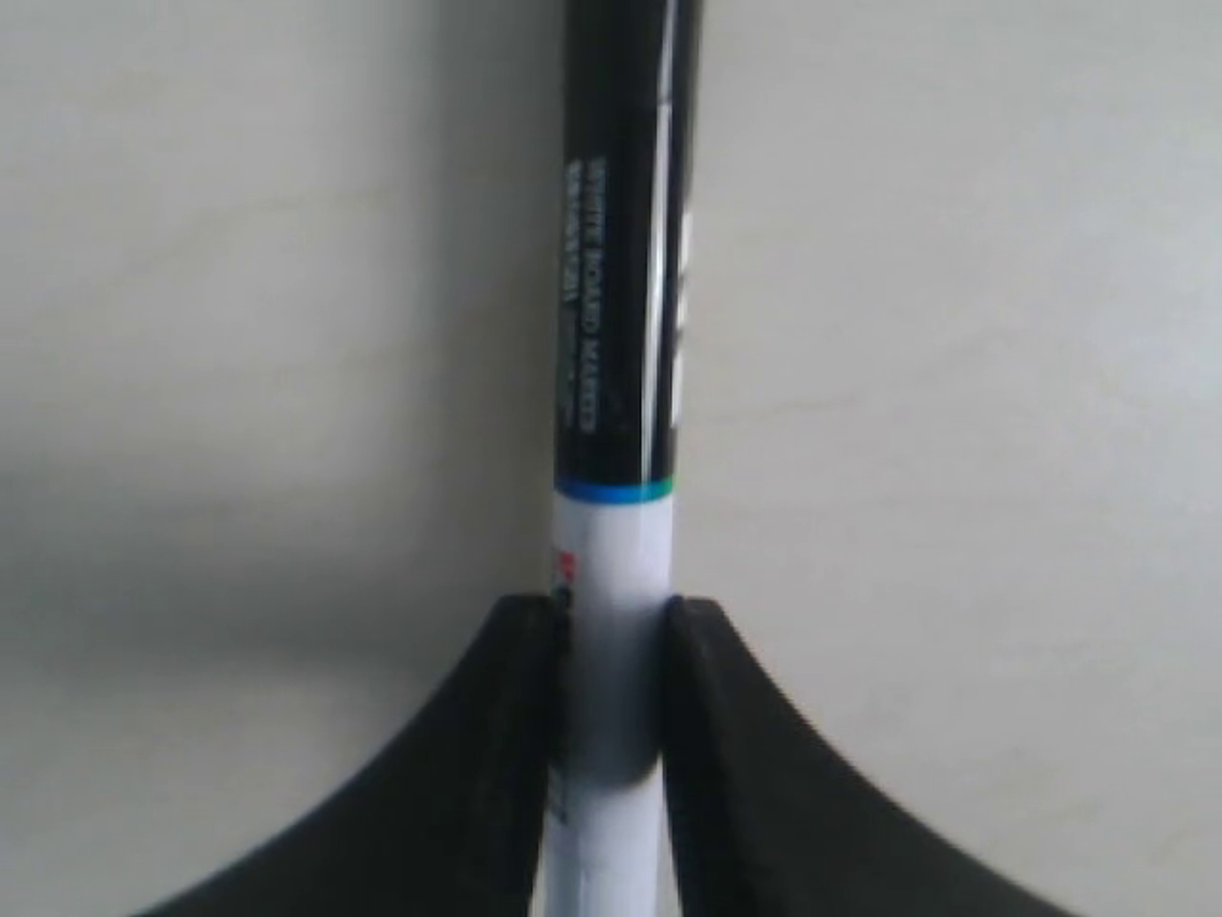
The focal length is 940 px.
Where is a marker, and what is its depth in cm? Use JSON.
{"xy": [631, 48], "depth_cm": 9.6}
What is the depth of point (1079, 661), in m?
0.14
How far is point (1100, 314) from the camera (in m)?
0.13
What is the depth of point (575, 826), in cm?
11.4
